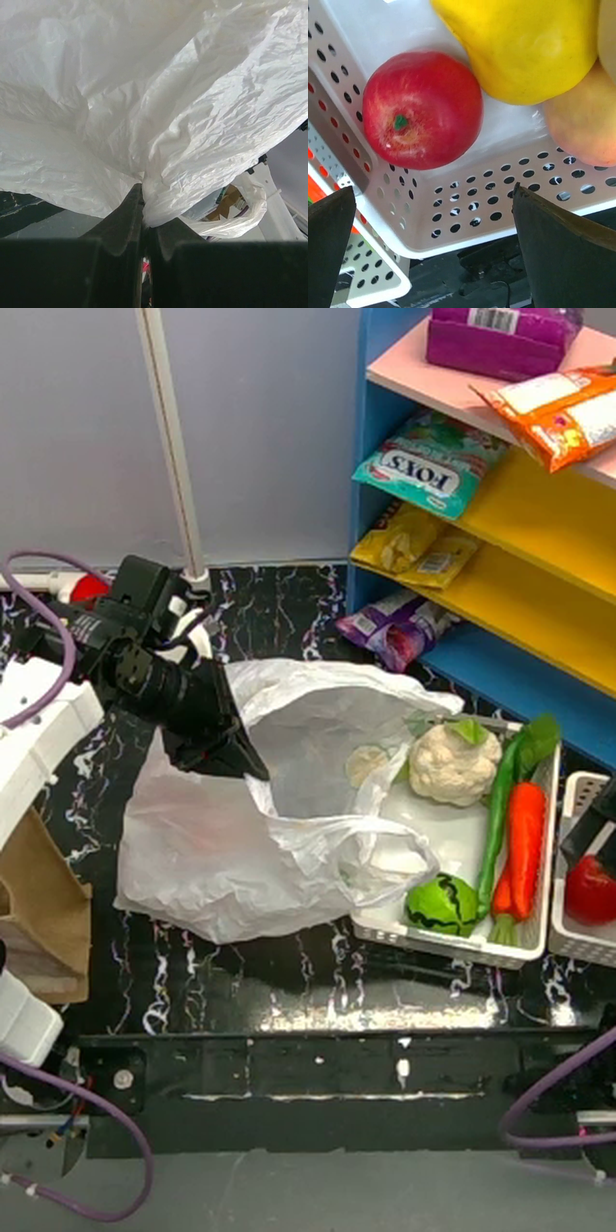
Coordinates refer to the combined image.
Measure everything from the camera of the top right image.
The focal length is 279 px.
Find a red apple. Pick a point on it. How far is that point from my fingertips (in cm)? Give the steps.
Where the fingertips would meet: pixel (433, 192), depth ≈ 14.9 cm
Red apple: pixel (422, 110), depth ≈ 14.7 cm
Forward = object depth - fingertip depth = 14.7 - 14.9 = -0.2 cm
Right of the fingertips ≈ -0.6 cm
Down from the fingertips ≈ -4.3 cm
Straight-line distance = √(forward² + right² + down²) = √((-0.2)² + (-0.6)² + (-4.3)²) = 4.3 cm
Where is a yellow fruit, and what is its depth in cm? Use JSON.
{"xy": [523, 45], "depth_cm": 12.7}
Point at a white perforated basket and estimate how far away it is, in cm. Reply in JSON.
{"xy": [472, 192], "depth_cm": 21.9}
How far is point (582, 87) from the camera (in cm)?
14.9
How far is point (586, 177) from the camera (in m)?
0.18
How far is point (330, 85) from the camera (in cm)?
16.9
